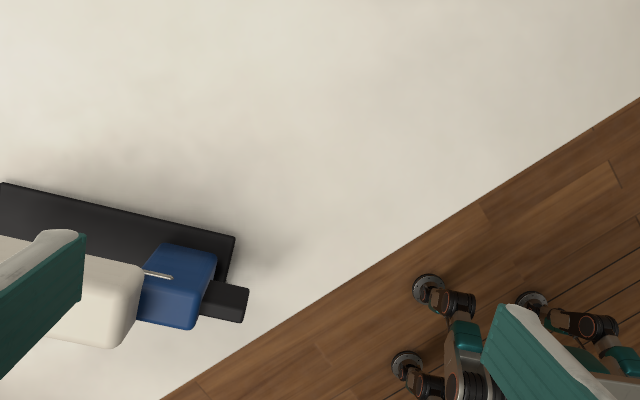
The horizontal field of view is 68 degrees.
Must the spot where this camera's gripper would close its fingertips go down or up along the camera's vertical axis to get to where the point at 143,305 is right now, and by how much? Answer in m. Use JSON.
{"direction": "down", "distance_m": 0.046}

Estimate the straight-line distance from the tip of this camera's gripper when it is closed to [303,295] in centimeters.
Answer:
30.9

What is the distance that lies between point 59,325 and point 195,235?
0.455ft

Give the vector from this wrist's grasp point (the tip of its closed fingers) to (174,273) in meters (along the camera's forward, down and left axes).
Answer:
(0.219, 0.024, 0.109)

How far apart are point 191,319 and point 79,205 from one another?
15.5cm

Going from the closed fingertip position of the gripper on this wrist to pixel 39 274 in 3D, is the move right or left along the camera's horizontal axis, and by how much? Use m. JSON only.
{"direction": "left", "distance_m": 0.068}

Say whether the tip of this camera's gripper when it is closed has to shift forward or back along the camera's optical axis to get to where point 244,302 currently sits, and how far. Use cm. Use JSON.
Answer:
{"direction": "forward", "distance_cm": 22.7}

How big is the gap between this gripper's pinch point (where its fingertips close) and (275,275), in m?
0.300

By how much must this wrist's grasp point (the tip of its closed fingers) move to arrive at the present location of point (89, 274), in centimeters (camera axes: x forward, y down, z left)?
(16.7, 1.7, 15.3)

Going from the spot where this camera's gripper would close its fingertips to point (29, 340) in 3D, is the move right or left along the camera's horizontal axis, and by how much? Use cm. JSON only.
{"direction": "left", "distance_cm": 7.0}

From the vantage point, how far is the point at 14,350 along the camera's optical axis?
0.124 meters

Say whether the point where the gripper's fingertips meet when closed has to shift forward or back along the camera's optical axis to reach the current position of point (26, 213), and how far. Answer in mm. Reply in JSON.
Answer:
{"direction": "forward", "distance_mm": 259}

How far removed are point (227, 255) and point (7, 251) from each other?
17.4 centimetres

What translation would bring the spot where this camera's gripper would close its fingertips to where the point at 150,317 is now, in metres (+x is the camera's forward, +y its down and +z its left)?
(0.201, 0.056, 0.123)

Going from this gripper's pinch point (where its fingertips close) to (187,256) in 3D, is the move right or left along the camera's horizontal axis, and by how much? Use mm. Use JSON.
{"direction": "left", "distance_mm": 109}

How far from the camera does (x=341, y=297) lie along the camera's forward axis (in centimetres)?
141.3

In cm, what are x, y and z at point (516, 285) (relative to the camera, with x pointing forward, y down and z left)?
(143.6, 25.7, -59.0)

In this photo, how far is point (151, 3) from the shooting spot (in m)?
0.394

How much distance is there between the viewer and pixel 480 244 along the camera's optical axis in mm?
1394

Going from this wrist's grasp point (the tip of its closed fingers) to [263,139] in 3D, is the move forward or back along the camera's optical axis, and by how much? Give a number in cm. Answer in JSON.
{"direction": "forward", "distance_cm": 26.0}
